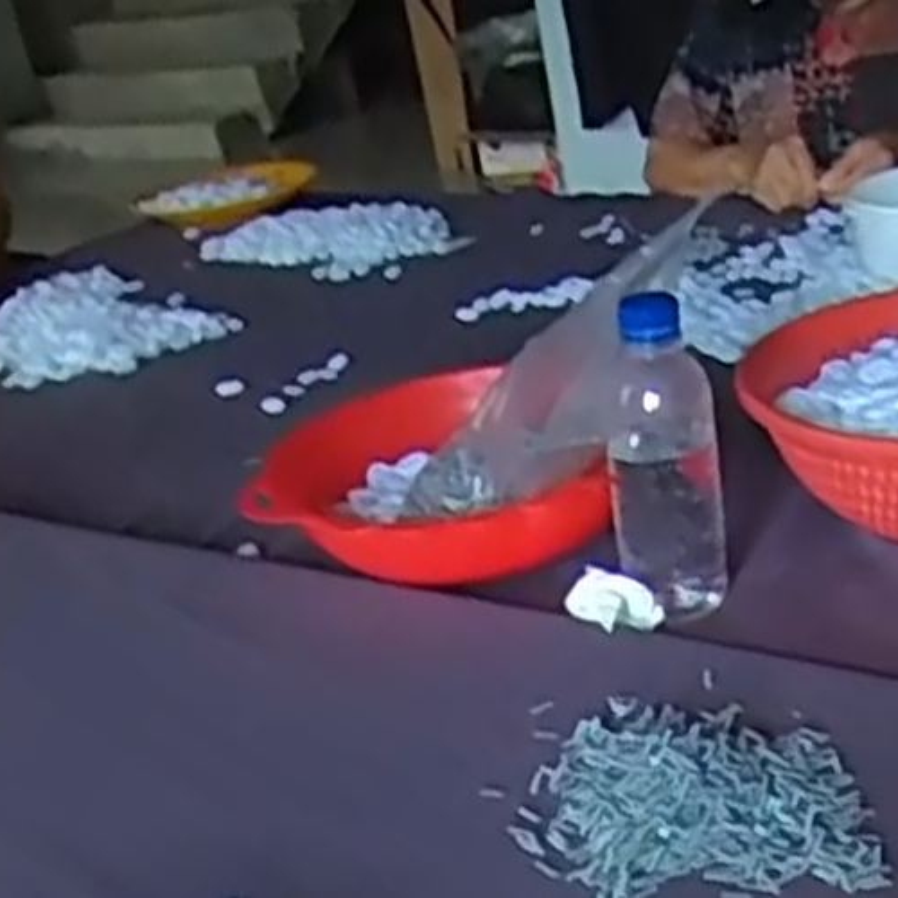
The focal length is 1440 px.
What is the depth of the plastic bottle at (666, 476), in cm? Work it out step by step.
Edge pixels: (652, 291), (677, 621)
Physical size: about 17.8 cm
Size in pixels = sqrt((677 - 652)^2 + (621 - 291)^2) = 331 px
Distance from the camera = focal length * physical size / size in pixels = 1440 * 17.8 / 331 = 77.4 cm
